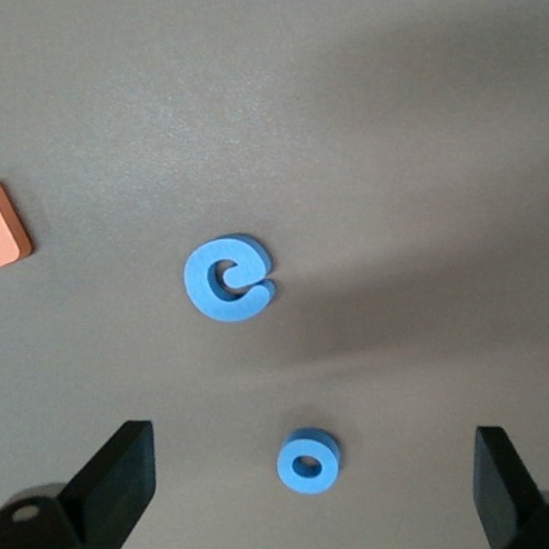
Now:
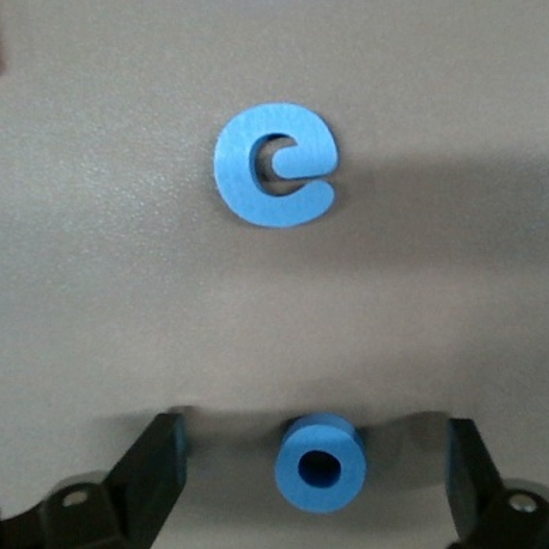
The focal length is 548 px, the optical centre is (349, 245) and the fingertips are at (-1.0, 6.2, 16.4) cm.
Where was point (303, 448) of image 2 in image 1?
[293, 454]
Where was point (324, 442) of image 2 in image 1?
[307, 450]
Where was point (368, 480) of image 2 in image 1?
[341, 469]
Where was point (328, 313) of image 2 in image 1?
[288, 370]
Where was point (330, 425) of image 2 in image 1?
[310, 439]
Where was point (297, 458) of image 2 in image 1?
[290, 461]
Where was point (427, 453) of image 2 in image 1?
[382, 444]
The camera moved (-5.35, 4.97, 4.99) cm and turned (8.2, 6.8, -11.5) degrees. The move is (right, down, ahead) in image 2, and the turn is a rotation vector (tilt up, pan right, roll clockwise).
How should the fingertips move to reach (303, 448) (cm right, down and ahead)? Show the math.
Same point in image 1: (293, 454)
Lens distortion: small
Without the rotation = (293, 454) rotated by (-8.2, -6.8, 11.5) degrees = (167, 532)
Disparity in x = 167 - 303 = -136 px
Pixels from centre = 167 - 349 = -182 px
Depth = (focal length * move right - pixels from centre * move ahead) / disparity = (548 * (-5.35) - (-182) * 4.99) / (-136) = (-2931.8 - (-908.18)) / (-136) = -2023.62 / (-136) = 14.9 cm
Right of the camera = (x - centre x) * depth / focal length = (303 - 349) * 14.9 / 548 = -1.3 cm
Down from the camera = (y - centre y) * depth / focal length = (448 - 245) * 14.9 / 548 = 5.5 cm
From the fingertips = (right, down, depth) - fingertips = (-1.3, 5.5, 14.9) - (-1.0, 6.2, 16.4) = (-0.3, -0.7, -1.5) cm
Between the fingers? yes
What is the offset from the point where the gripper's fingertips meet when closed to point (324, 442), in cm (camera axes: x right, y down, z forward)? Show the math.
Same point in image 1: (307, 450)
Lens distortion: small
Without the rotation = (307, 450) rotated by (-8.2, -6.8, 11.5) degrees = (184, 530)
Disparity in x = 184 - 324 = -140 px
Pixels from centre = 184 - 349 = -165 px
Depth = (focal length * move right - pixels from centre * move ahead) / disparity = (548 * (-5.35) - (-165) * 4.99) / (-140) = (-2931.8 - (-823.35)) / (-140) = -2108.45 / (-140) = 15.1 cm
Right of the camera = (x - centre x) * depth / focal length = (324 - 349) * 15.1 / 548 = -0.7 cm
Down from the camera = (y - centre y) * depth / focal length = (442 - 245) * 15.1 / 548 = 5.4 cm
From the fingertips = (right, down, depth) - fingertips = (-0.7, 5.4, 15.1) - (-1.0, 6.2, 16.4) = (0.3, -0.8, -1.3) cm
Between the fingers? yes
